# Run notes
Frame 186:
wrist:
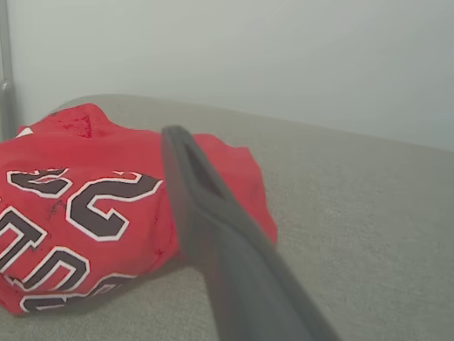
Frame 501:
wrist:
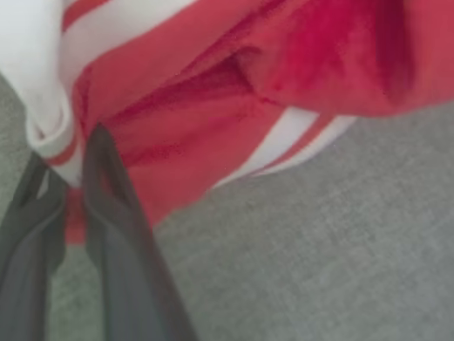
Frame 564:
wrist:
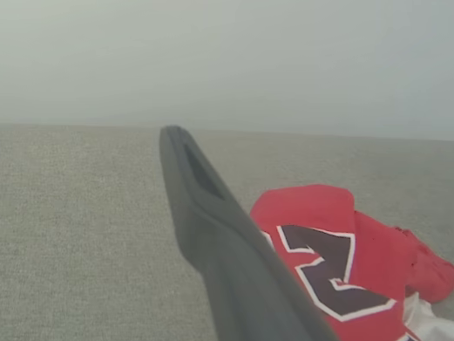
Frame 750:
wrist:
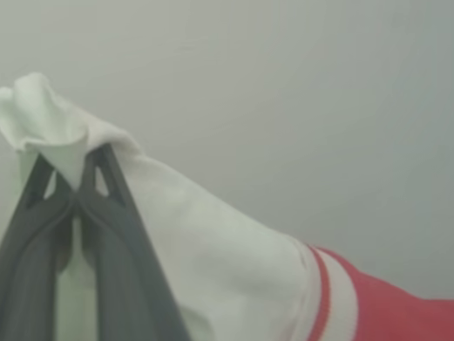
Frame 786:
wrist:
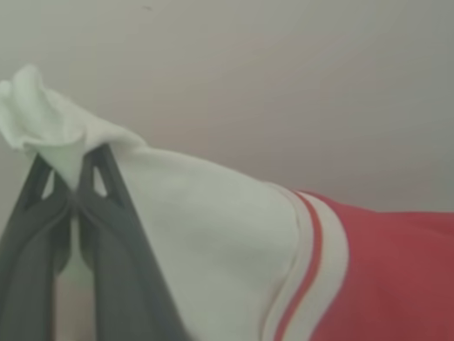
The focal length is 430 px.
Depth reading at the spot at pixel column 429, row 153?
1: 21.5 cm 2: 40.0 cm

2

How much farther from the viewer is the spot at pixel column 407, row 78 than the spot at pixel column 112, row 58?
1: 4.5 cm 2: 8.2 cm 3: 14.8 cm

2

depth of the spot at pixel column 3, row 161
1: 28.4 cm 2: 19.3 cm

1

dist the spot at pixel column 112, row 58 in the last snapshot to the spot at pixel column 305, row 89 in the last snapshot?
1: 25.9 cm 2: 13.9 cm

2

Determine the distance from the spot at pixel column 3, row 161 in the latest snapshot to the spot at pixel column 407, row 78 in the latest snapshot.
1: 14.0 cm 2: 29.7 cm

2

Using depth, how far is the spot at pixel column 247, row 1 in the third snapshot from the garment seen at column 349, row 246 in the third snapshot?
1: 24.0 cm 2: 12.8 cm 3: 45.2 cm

3

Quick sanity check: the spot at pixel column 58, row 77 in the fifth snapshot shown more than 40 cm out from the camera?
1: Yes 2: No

2

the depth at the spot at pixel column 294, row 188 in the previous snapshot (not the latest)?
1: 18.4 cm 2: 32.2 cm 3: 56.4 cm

3

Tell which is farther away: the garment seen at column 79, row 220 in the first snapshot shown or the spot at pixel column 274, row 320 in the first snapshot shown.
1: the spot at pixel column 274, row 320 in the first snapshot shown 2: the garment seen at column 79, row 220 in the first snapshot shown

2

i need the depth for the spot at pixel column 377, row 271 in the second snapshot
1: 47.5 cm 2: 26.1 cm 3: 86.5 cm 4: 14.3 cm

4

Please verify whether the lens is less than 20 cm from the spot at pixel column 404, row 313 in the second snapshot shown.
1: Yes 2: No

1

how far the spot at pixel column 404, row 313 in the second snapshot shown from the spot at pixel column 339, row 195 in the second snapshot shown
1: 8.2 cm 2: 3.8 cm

2

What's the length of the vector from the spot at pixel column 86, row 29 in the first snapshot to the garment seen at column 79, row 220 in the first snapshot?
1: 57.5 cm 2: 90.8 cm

1

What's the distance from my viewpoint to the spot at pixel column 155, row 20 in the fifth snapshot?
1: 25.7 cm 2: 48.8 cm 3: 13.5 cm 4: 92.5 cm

1

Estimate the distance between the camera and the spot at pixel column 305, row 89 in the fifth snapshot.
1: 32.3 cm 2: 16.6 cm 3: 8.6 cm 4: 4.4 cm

1

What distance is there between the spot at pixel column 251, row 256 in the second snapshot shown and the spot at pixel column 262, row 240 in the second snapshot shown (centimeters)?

0.5 cm

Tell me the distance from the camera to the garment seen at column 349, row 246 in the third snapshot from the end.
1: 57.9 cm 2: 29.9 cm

2

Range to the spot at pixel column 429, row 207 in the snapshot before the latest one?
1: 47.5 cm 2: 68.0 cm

2

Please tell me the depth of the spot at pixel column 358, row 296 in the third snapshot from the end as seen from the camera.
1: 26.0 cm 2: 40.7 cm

1

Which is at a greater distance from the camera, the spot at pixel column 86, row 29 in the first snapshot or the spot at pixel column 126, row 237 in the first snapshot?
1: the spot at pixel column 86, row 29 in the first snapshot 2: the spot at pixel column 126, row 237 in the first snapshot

1

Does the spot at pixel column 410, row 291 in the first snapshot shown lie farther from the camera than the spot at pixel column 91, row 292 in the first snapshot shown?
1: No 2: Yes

2

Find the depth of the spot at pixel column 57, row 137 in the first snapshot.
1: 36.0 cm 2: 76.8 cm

1

